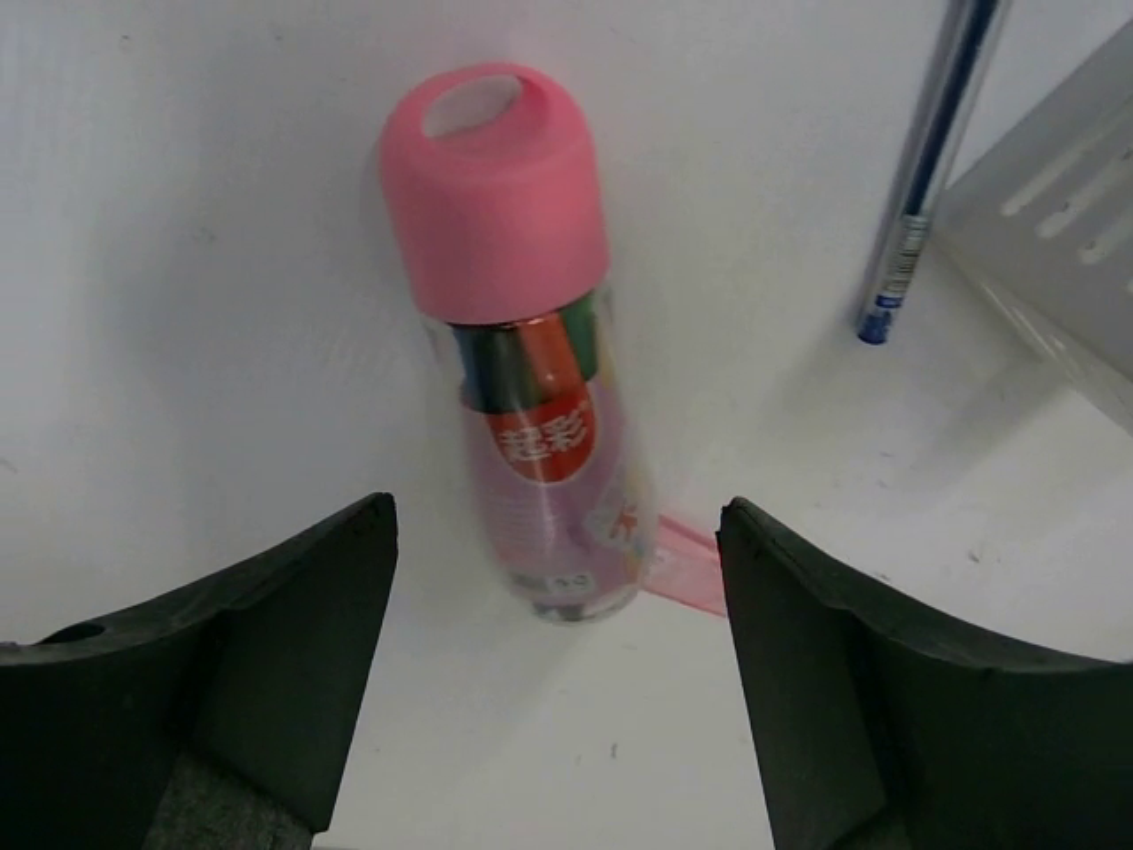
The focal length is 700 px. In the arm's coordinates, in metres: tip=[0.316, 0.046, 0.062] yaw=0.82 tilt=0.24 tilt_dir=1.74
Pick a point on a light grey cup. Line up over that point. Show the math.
Light grey cup: at (1064, 231)
Spot straight below the gripper: (533, 368)
Gap right in the image ≈ 0.110 m
Gap up in the image ≈ 0.049 m
Image right, in the arm's axes = (cos(yaw), sin(yaw)) = (cos(0.82), sin(0.82)) = (0.682, 0.731)
Image up, in the arm's axes = (-sin(yaw), cos(yaw)) = (-0.731, 0.682)
Move = gap right * image right + gap up * image up = 0.110 * (0.682, 0.731) + 0.049 * (-0.731, 0.682) = (0.039, 0.114) m
Target = tip + move = (0.316, 0.046) + (0.039, 0.114) = (0.355, 0.160) m
Length of the move = sqrt(0.039^2 + 0.114^2) = 0.120 m
Lined up to begin with (within 0.02 m)? 0.120 >= 0.02, so no
